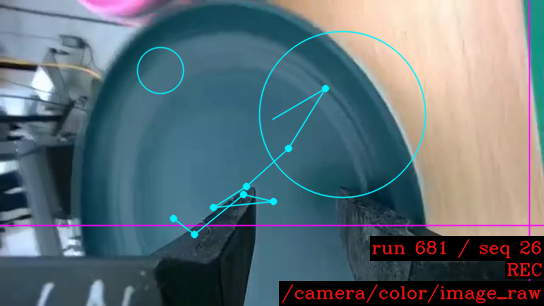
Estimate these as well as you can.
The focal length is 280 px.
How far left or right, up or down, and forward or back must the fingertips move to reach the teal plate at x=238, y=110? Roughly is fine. left: 0.03 metres / up: 0.03 metres / forward: 0.04 metres
